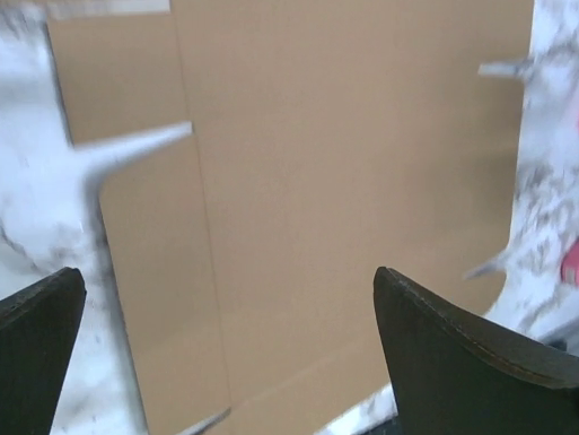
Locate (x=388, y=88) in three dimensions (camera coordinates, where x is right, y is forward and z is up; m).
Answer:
(0.065, 0.329, 0.085)

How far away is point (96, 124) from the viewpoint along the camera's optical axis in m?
0.212

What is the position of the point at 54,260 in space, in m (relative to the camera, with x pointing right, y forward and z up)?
(-0.108, 0.216, -0.020)

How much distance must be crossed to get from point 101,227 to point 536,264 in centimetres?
48.6

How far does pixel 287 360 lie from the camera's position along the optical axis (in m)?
0.334

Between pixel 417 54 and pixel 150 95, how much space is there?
7.72 inches

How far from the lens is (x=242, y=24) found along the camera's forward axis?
247 mm

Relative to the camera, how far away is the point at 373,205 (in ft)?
1.142

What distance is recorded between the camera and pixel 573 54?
481 millimetres

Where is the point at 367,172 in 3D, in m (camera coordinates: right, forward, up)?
(0.052, 0.336, 0.031)

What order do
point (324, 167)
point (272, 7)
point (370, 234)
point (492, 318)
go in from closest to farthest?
1. point (272, 7)
2. point (324, 167)
3. point (370, 234)
4. point (492, 318)

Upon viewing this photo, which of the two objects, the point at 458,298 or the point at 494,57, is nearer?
the point at 494,57

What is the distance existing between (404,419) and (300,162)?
7.58 inches

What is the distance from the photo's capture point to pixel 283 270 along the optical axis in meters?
0.309

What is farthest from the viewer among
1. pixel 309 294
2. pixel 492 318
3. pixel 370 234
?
pixel 492 318

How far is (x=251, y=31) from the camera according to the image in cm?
25.1

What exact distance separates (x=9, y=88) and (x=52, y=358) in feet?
0.402

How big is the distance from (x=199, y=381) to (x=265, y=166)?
13.3 centimetres

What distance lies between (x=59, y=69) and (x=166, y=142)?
0.194 ft

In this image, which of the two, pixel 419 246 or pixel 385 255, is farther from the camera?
pixel 419 246

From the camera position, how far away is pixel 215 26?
23.7 cm

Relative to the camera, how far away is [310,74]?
11.15 inches
